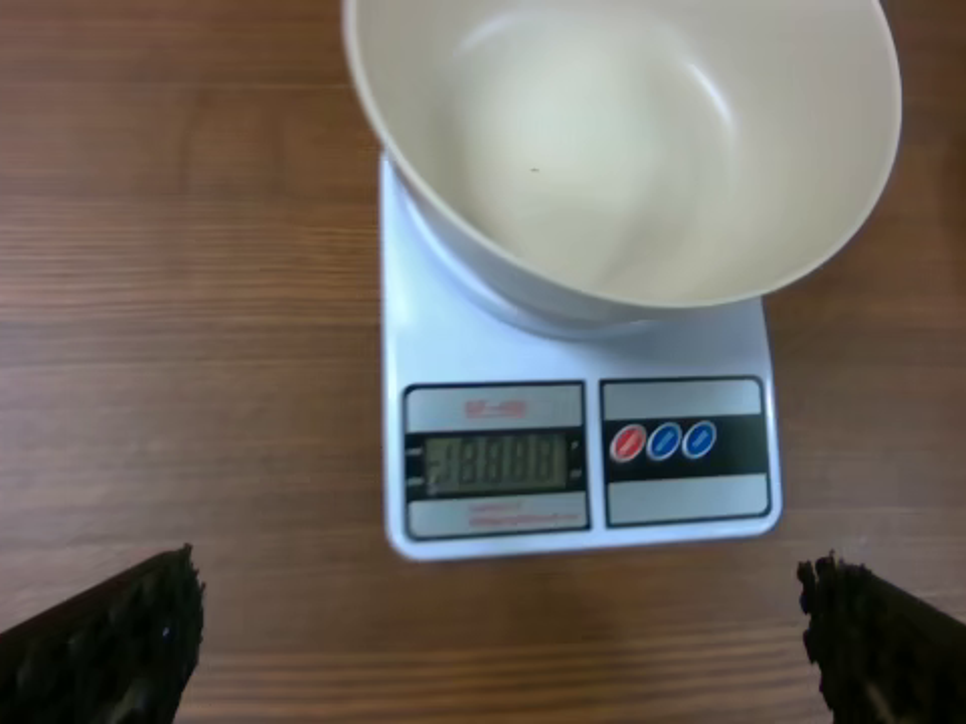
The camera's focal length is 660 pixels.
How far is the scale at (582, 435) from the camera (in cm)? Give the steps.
Real size ≈ 15.1 cm
Opposite edges: (383, 360), (769, 354)
Size in the image = sqrt((769 - 383)^2 + (360 - 354)^2) = 386 px
Depth = focal length * real size / size in the image = 660 * 15.1 / 386 = 25.8 cm
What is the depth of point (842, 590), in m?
0.094
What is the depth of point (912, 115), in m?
0.335
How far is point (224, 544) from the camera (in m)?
0.232
